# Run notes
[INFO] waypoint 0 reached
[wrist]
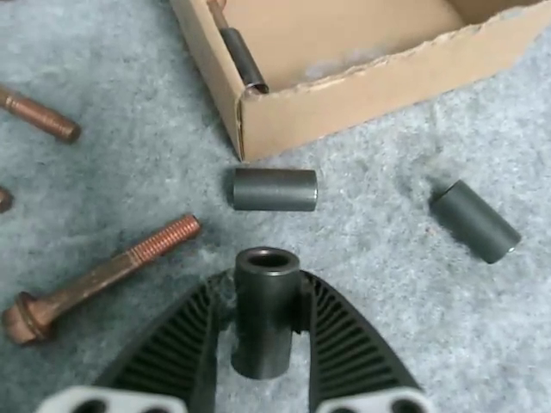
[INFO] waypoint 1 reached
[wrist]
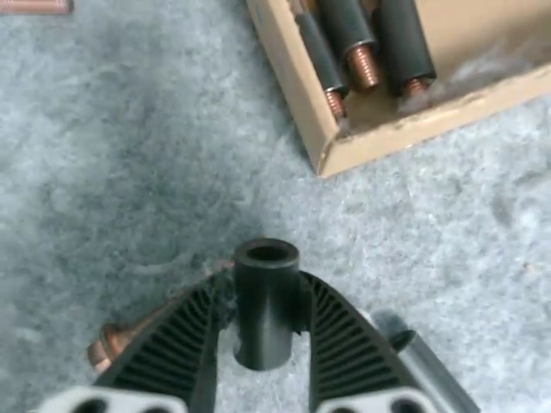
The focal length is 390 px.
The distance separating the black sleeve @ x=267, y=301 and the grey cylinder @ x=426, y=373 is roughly 6.7 centimetres.
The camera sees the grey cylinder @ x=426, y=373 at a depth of 13.4 centimetres.
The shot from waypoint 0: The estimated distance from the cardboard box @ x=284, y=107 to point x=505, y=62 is 13.0 centimetres.
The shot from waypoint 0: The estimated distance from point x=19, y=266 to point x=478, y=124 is 21.5 centimetres.
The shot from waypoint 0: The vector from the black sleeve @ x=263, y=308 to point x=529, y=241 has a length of 13.2 centimetres.
